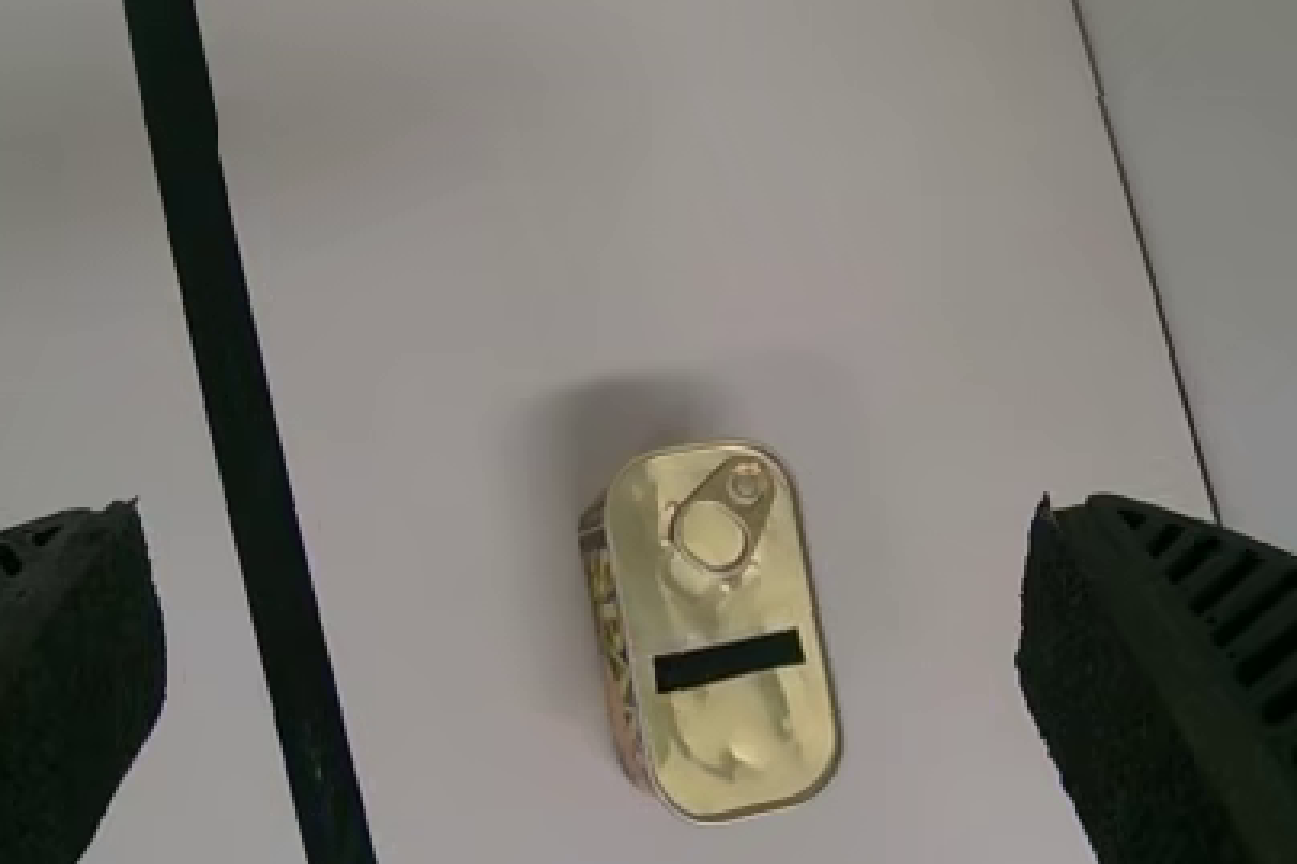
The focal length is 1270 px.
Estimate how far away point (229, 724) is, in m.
0.35
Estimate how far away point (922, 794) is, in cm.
40.0
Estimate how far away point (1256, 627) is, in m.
0.09
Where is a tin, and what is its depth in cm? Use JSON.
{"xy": [730, 730], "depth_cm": 34.0}
